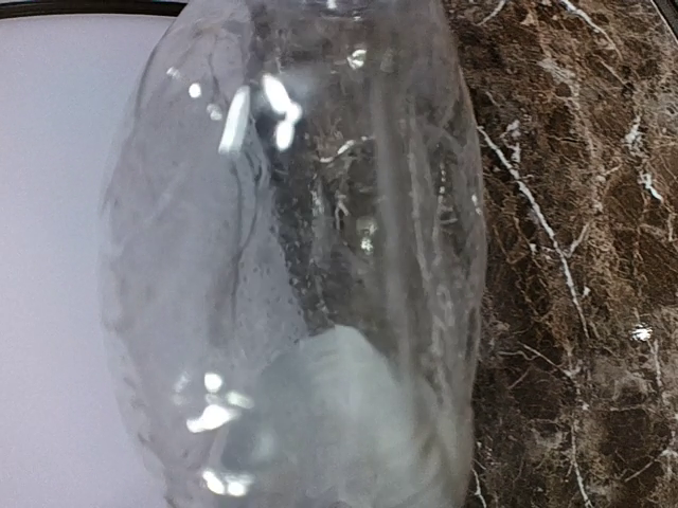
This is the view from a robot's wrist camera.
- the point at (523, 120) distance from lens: 12.2 in
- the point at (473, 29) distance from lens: 12.9 in
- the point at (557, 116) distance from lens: 11.1 in
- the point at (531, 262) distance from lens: 13.1 in
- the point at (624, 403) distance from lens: 10.0 in
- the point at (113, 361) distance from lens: 20.9 in
